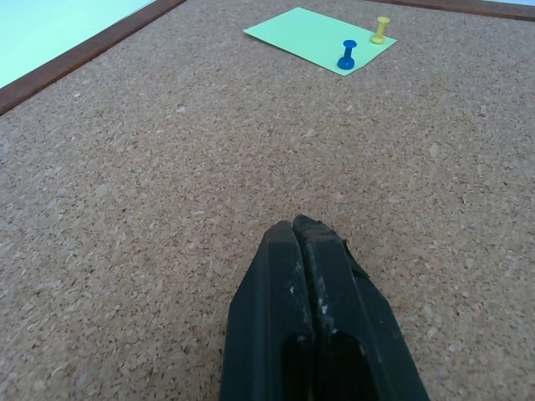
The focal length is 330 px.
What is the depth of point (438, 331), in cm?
8.8
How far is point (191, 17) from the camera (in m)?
0.219
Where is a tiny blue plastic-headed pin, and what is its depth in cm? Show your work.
Pixel: (348, 56)
Endpoints: (344, 69), (350, 40)
Size in the image = √((350 − 344)² + (69 − 40)²) = 30 px
Actual size ≈ 1.4 cm
Depth = focal length × actual size ÷ size in the image = 330 × 1.4 ÷ 30 = 15.4 cm
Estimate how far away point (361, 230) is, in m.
0.109
